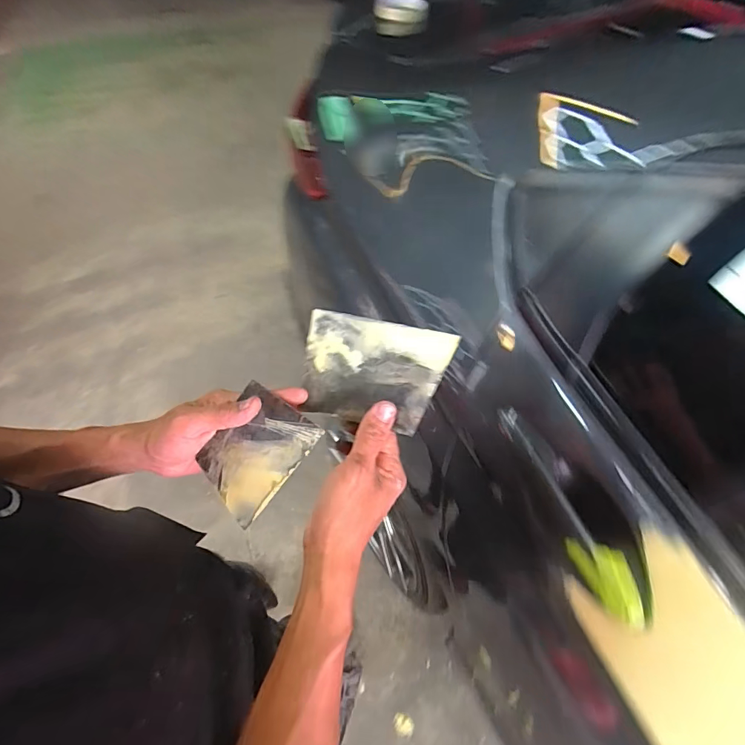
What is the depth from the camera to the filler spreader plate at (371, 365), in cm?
39.2
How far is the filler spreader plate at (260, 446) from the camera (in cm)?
38.4
